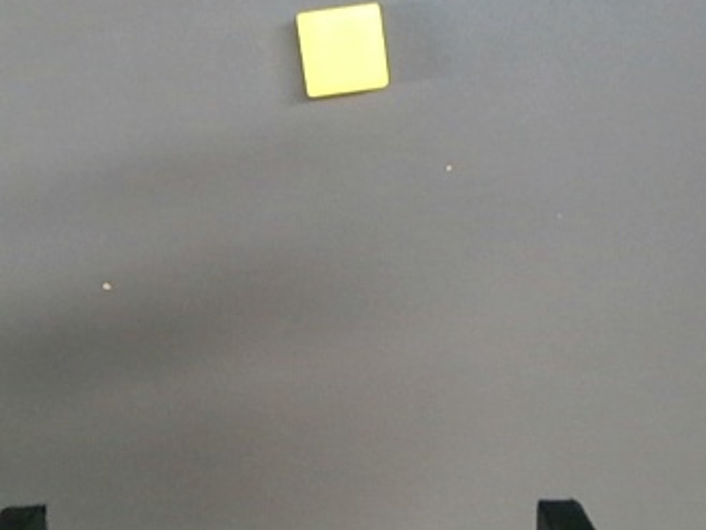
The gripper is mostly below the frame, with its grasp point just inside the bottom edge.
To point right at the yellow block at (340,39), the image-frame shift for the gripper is up.
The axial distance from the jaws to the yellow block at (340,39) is 35 centimetres.
